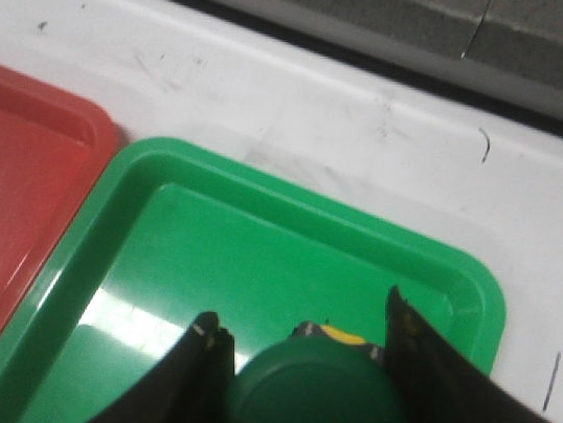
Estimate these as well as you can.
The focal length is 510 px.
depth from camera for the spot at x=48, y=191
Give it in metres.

0.359 m.

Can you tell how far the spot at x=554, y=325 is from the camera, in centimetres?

32.4 cm.

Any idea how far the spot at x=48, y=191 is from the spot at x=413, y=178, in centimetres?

25.2 cm.

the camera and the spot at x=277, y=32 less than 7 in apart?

No.

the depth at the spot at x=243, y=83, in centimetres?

38.8 cm.

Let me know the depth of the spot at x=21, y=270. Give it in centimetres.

31.3 cm.

